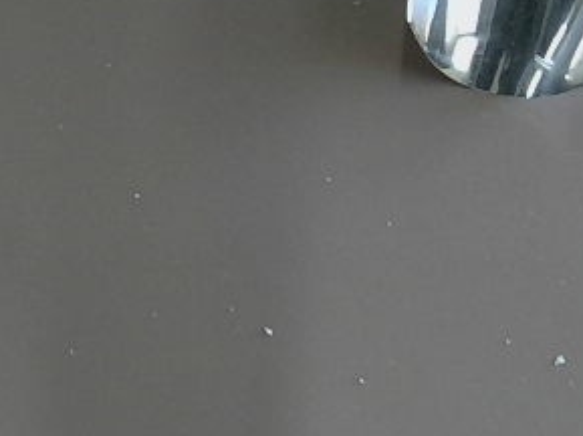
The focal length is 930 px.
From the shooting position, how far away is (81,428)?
1.130 ft

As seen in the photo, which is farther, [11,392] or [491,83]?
[11,392]

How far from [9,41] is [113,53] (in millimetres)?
40

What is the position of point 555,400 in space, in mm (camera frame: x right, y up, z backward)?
(92, -64, -329)

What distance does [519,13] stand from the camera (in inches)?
12.04

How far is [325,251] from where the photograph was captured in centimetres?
33.4

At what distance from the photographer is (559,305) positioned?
0.328 m

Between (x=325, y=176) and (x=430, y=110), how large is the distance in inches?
1.73

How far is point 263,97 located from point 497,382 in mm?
130

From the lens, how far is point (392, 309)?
1.092 feet

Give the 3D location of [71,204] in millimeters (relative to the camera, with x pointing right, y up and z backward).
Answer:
(-80, 5, -341)

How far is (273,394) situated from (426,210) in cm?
8.6

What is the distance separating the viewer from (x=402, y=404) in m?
0.334

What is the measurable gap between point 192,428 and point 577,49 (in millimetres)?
188

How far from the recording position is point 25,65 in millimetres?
340

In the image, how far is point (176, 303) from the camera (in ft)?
1.113

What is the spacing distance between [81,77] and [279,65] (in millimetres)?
72

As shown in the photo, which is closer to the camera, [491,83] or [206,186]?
[491,83]

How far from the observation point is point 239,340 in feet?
1.109

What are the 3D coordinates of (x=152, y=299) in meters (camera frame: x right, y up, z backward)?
(-0.050, -0.030, -0.340)
